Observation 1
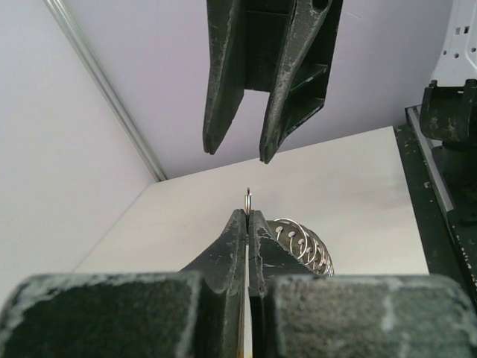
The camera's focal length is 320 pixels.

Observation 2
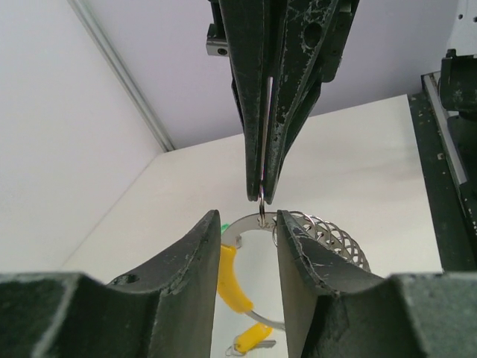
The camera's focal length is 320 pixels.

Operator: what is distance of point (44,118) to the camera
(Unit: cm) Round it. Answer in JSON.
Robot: {"answer_cm": 70}
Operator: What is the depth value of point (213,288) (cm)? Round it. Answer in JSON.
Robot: {"answer_cm": 11}
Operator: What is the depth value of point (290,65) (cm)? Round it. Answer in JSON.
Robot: {"answer_cm": 13}
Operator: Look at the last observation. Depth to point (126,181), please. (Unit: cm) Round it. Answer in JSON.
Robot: {"answer_cm": 87}
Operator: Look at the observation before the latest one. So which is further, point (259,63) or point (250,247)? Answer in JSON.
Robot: {"answer": "point (259,63)"}
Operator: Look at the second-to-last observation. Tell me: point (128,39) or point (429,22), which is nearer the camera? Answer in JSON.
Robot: {"answer": "point (429,22)"}
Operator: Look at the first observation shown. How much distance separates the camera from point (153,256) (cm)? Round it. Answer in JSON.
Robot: {"answer_cm": 64}
